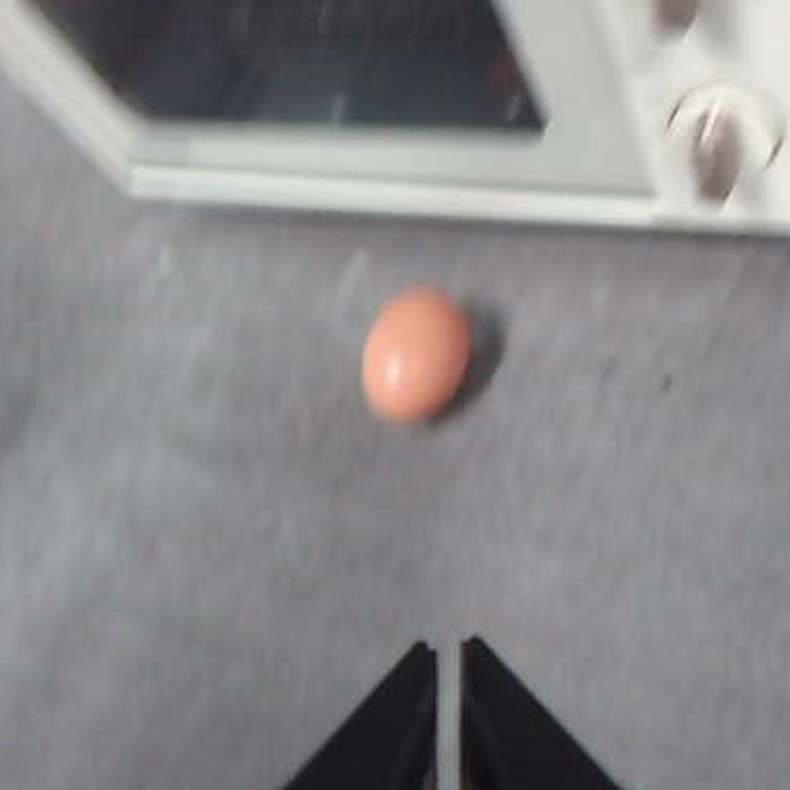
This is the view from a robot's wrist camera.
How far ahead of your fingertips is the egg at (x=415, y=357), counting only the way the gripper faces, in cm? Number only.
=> 26.3
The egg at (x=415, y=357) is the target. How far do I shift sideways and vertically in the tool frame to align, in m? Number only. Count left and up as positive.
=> [+0.012, -0.036]
